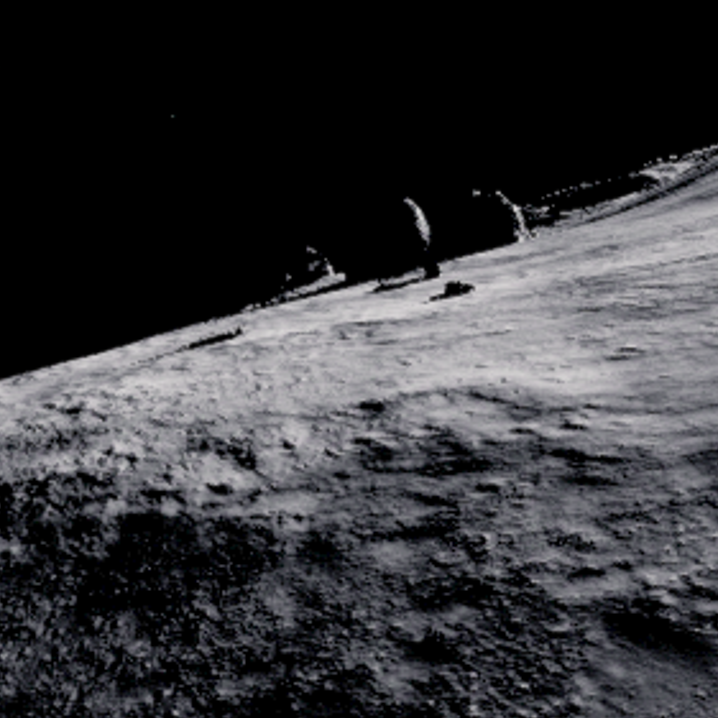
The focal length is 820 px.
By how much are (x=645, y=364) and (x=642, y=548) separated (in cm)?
785

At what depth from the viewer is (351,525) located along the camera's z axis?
13.0 metres

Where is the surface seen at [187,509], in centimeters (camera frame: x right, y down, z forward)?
(-327, 295, 1575)

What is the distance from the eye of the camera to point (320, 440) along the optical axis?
17.6 meters

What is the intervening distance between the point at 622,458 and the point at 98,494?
37.4 feet

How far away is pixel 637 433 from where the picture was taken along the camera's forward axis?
42.3 feet

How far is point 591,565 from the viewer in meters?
9.31

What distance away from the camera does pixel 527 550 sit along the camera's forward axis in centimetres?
1019

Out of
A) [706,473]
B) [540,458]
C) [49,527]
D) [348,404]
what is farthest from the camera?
[348,404]

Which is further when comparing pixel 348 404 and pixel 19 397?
pixel 19 397

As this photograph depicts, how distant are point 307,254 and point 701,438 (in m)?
37.7

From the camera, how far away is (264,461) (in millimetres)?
17281

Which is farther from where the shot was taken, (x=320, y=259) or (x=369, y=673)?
(x=320, y=259)

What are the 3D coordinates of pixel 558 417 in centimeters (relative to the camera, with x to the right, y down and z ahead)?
(365, 111, 1476)

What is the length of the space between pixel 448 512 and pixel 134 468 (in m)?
9.41

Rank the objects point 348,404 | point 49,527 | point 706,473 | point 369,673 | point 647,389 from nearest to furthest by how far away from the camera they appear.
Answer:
point 369,673, point 706,473, point 647,389, point 49,527, point 348,404

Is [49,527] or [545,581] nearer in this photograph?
[545,581]

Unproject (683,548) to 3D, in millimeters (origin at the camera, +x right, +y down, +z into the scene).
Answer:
(3667, 2152, 9038)

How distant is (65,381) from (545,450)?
30.7m

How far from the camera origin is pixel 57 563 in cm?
1512

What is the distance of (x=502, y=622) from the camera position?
29.0 ft

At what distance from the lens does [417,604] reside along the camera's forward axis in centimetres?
987

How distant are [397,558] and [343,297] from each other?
159 feet
